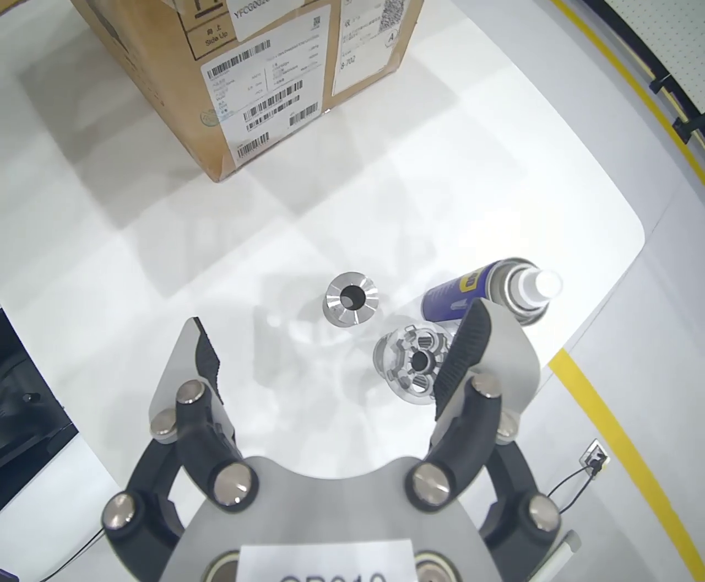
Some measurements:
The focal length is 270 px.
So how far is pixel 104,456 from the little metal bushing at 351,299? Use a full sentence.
Pixel 104,456 and the little metal bushing at 351,299 are 22.8 cm apart.

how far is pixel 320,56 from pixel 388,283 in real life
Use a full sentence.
The real-world distance between pixel 388,283 and pixel 320,56 is approximately 19.3 cm.

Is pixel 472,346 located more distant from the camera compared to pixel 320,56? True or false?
False

